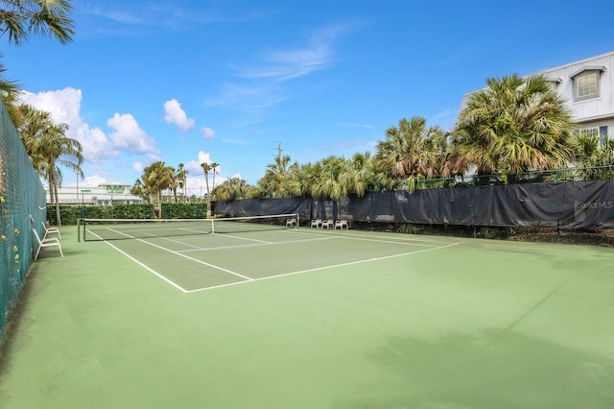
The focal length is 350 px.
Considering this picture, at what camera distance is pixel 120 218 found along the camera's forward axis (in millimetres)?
26328

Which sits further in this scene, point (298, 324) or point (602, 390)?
point (298, 324)

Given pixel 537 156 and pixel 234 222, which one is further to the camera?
pixel 234 222

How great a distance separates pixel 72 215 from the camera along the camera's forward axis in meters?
24.2

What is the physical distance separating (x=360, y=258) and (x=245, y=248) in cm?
414

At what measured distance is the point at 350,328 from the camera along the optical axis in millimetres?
3842

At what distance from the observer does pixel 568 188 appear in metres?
10.6

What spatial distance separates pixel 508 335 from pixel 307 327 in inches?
82.5

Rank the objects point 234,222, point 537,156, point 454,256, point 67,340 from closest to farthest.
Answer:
point 67,340 → point 454,256 → point 537,156 → point 234,222

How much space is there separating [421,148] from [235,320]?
1348cm

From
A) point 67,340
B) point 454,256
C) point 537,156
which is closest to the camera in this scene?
point 67,340

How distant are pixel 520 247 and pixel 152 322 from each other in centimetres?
1028

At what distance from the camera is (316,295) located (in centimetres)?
523

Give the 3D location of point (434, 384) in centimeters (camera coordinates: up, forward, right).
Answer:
(-137, 268, 97)

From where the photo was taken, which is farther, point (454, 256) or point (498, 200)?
point (498, 200)

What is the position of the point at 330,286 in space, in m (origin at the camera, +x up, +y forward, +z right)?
(-1.35, 5.77, 0.39)

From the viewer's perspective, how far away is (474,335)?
3.62 metres

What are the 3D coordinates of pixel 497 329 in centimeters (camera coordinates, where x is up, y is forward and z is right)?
(-135, 378, 205)

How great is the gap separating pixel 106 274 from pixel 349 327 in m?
5.55

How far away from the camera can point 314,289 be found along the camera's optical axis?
5.59m

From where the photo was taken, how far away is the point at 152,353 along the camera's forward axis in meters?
3.25

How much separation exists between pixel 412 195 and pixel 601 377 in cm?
1262

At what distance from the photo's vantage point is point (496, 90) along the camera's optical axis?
12.4 metres
